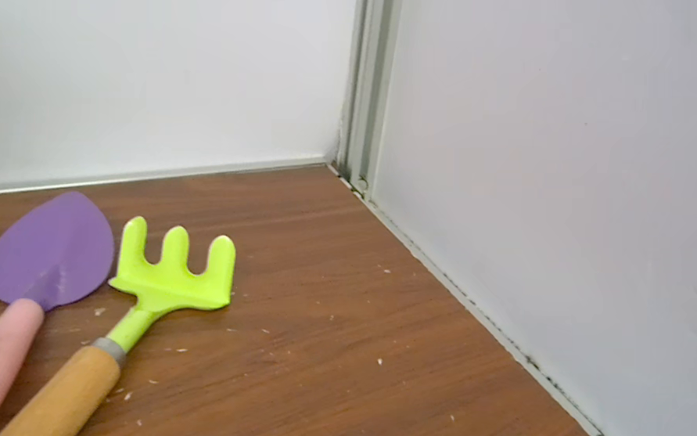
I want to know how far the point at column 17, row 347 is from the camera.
Its depth is about 246 millimeters.
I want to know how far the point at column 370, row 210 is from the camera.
Its depth is about 550 millimeters.
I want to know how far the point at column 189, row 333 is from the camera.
Its depth is about 311 millimeters.
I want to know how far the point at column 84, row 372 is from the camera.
Its depth is about 242 millimeters.
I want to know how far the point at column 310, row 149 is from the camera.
Its depth is about 563 millimeters.
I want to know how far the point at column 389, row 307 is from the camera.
Its depth is about 373 millimeters.
